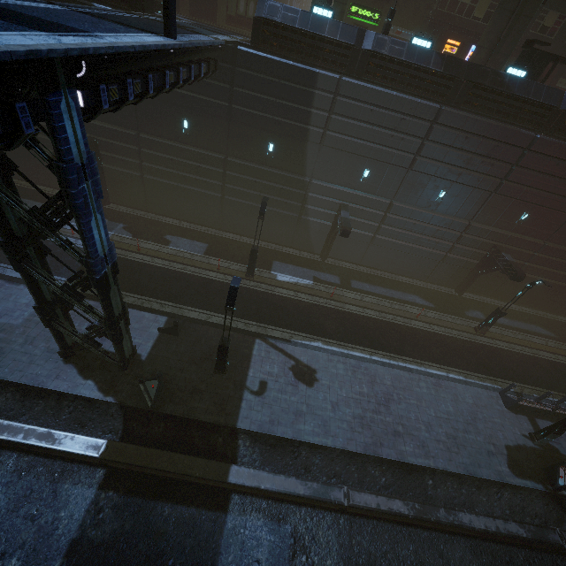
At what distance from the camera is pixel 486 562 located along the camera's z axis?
11.9 metres

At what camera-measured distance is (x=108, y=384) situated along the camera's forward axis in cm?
1266

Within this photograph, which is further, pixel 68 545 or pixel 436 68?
pixel 436 68

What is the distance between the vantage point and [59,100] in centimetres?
621

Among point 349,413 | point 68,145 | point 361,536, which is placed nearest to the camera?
point 68,145

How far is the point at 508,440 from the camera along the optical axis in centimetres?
1503

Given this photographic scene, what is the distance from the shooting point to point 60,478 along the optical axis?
1084 centimetres

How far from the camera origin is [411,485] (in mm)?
13125

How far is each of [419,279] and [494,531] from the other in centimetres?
1671

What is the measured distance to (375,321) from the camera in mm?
19453

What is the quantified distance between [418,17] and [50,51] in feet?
90.9

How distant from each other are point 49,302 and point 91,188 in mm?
5855

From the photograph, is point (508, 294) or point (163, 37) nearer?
point (163, 37)

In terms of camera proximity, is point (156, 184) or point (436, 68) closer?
point (436, 68)

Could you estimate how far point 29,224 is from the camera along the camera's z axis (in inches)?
322

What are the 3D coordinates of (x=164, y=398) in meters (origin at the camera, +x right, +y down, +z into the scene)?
(-5.36, 5.20, 12.75)

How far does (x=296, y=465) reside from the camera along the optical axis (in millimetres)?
12727

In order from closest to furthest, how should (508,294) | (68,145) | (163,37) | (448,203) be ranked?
(68,145)
(163,37)
(448,203)
(508,294)

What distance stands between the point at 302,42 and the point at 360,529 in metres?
23.8

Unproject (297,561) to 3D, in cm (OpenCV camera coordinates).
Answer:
(55, 1044, 1062)

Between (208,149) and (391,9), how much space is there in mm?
13563

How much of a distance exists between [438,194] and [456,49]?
529 inches

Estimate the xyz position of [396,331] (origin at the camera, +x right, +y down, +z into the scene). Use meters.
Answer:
(7.72, 3.27, 19.22)
